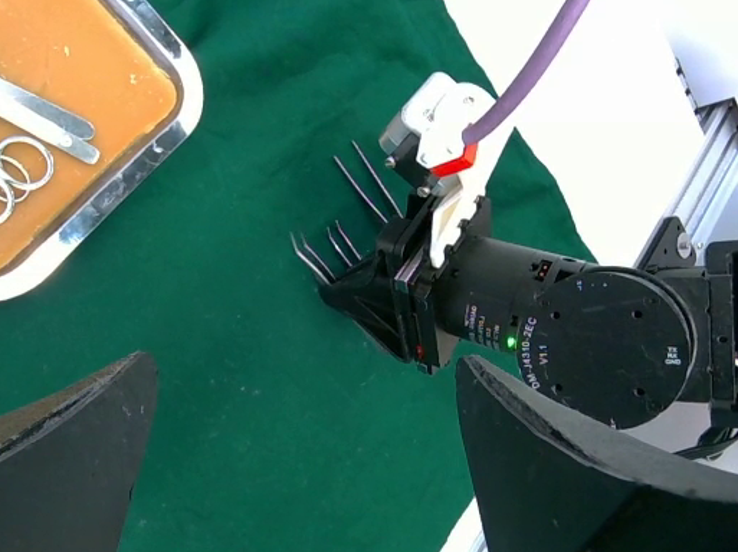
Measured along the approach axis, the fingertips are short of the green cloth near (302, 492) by 60 mm.
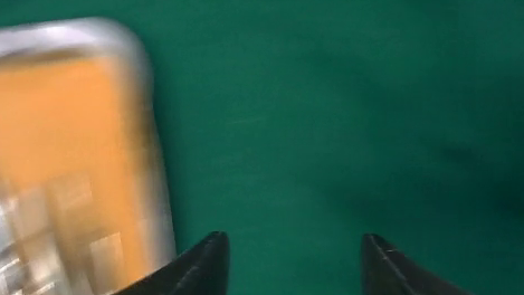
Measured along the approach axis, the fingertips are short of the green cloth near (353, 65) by 97 mm.
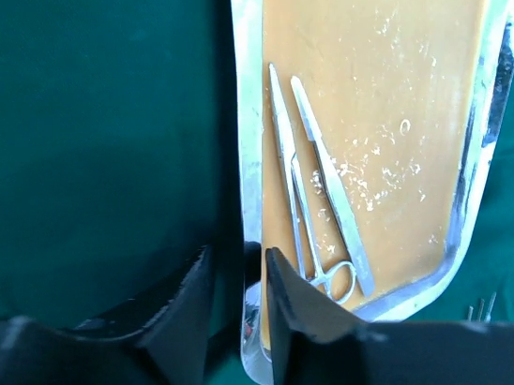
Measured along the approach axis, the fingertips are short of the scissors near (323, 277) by 11 mm.
